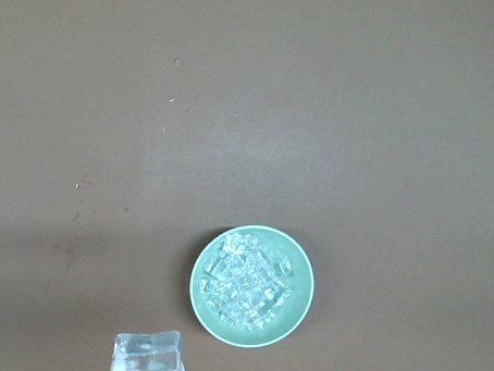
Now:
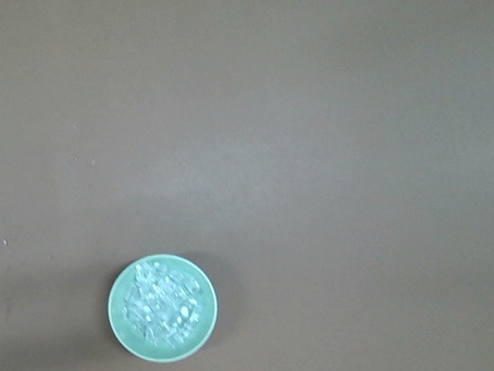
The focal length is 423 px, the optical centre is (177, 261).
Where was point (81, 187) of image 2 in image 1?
[173, 134]
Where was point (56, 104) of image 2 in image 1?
[159, 33]
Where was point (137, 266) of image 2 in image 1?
[229, 234]
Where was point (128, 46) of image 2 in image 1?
out of view
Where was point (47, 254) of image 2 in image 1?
[123, 205]
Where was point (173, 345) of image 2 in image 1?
[252, 330]
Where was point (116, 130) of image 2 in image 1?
[225, 73]
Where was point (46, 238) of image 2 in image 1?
[124, 188]
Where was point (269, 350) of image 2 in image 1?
[350, 350]
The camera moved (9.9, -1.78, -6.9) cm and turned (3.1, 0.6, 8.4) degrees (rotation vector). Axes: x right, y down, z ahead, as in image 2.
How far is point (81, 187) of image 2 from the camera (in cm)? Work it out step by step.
Match in image 1: (173, 134)
Lens distortion: small
With the camera's turn undone = (173, 134) rotated by (-3.1, -0.6, -8.4) degrees = (152, 161)
Shift in x = 152 - 81 = 71 px
Pixels from centre = 152 - 177 = -25 px
Depth = (focal length × move right - pixels from centre × move ahead) / shift = (423 × 9.9 - (-25) × (-6.9)) / 71 = (4187.7 - 172.5) / 71 = 4015.2 / 71 = 56.6 cm
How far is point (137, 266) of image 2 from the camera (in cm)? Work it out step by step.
Match in image 1: (229, 234)
Lens distortion: small
With the camera's turn undone = (229, 234) rotated by (-3.1, -0.6, -8.4) degrees = (222, 250)
Shift in x = 222 - 137 = 85 px
Pixels from centre = 222 - 177 = 45 px
Depth = (focal length × move right - pixels from centre × move ahead) / shift = (423 × 9.9 - 45 × (-6.9)) / 85 = (4187.7 - (-310.5)) / 85 = 4498.2 / 85 = 52.9 cm
